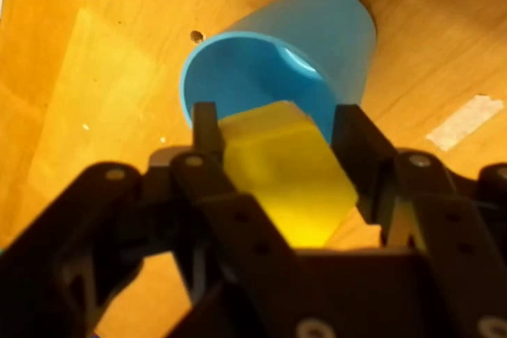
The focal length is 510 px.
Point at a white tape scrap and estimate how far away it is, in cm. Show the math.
Pixel: (481, 108)
Edge pixels: (435, 144), (492, 99)
Size in pixels = √((492 − 435)² + (144 − 99)²) = 73 px
True size ≈ 3.8 cm
Depth = focal length × true size ÷ size in pixels = 510 × 3.8 ÷ 73 = 26.5 cm
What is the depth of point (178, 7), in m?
0.32
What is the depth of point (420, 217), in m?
0.10
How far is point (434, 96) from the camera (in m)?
0.26
